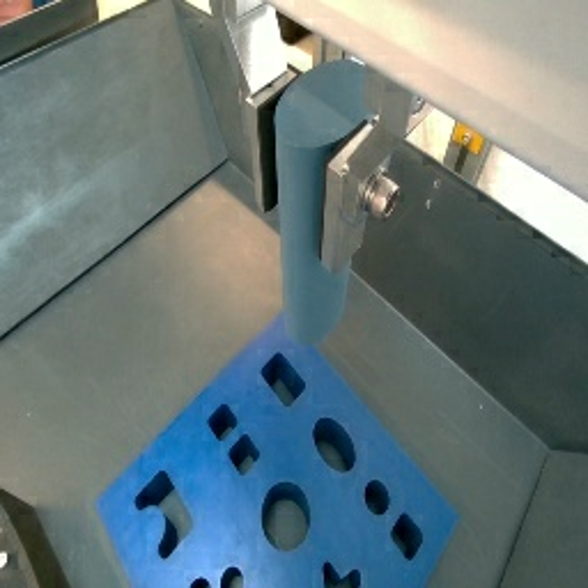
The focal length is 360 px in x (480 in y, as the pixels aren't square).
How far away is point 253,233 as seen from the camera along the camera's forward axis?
20.87 inches

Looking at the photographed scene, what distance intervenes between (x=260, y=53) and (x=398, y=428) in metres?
0.354

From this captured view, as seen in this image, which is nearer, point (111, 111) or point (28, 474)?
point (28, 474)

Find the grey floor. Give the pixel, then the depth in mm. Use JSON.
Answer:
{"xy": [138, 347], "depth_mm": 439}

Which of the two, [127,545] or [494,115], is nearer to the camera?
[494,115]

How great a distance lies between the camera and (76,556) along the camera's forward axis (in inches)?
13.25

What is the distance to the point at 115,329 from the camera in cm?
44.9

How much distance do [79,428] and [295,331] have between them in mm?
322

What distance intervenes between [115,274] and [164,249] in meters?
0.069

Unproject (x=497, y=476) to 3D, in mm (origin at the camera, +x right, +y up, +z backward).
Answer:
(224, -147, -379)

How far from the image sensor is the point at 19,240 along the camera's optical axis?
0.445 metres

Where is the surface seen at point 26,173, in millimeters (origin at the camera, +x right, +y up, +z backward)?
(-327, 113, -445)

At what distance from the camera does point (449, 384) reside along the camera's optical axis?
427 mm

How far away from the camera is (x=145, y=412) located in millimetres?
402

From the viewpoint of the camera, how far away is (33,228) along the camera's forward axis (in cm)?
45.3

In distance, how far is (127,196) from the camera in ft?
1.688

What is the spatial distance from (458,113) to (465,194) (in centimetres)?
33.2
